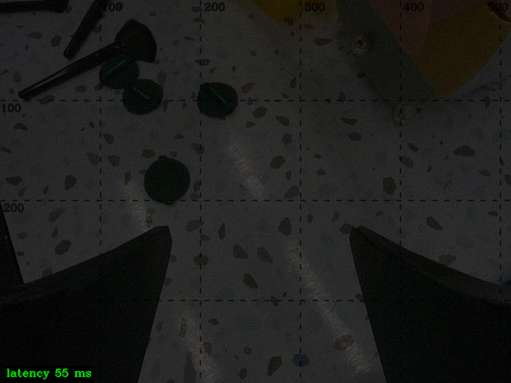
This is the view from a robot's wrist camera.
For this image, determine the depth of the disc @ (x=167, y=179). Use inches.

14.3 in

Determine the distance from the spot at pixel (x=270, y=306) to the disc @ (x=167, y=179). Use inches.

7.1 in

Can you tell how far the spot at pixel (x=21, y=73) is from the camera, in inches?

16.7 in

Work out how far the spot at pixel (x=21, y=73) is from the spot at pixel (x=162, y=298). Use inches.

14.4 in

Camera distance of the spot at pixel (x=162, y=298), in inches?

12.8 in

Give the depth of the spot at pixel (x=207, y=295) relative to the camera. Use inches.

12.8 in

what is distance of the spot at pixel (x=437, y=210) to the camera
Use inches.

13.6 in

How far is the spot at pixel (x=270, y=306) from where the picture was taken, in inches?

12.6 in

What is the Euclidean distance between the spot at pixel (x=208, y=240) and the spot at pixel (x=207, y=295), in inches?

2.2 in

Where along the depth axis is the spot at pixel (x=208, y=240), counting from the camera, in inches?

13.5 in

